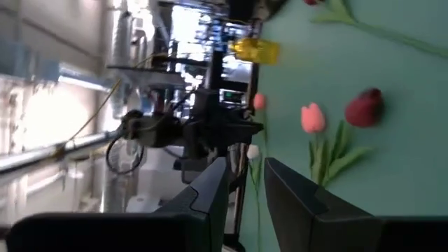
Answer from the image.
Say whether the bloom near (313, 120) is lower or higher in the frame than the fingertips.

Higher.

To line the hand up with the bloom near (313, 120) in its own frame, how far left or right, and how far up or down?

Right: 0.120 m, down: 0.054 m.

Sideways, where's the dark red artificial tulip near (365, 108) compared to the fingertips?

Right: 0.131 m.

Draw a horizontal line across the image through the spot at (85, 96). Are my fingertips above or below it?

Below.

